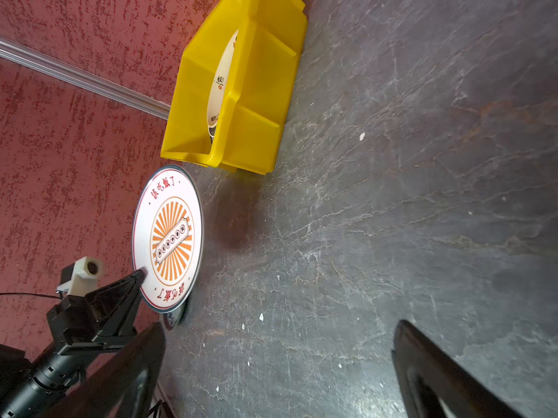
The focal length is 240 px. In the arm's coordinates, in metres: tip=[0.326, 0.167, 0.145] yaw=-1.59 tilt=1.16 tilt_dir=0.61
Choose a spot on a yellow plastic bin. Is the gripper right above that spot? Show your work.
Yellow plastic bin: pixel (271, 22)
Where the gripper would land: (420, 320)
Offset right in the picture ≈ -0.080 m
Offset up in the picture ≈ 0.328 m
Picture right, in the arm's axes = (cos(yaw), sin(yaw)) = (cos(-1.59), sin(-1.59)) = (-0.019, -1.000)
Picture up, in the arm's axes = (-sin(yaw), cos(yaw)) = (1.000, -0.019)
Move = offset right × picture right + offset up × picture up = -0.080 × (-0.019, -1.000) + 0.328 × (1.000, -0.019) = (0.330, 0.074) m
Target = tip + move = (0.326, 0.167) + (0.330, 0.074) = (0.656, 0.241) m
Distance to move = √(0.330² + 0.074²) = 0.338 m
Lined up (within 0.02 m)? 0.338 ≥ 0.02, so no
